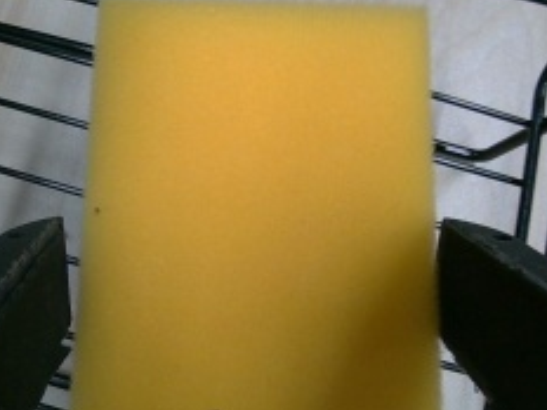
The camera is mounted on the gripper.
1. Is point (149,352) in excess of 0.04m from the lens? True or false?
true
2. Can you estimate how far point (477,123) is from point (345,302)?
0.111m
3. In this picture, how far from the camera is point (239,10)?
0.113m
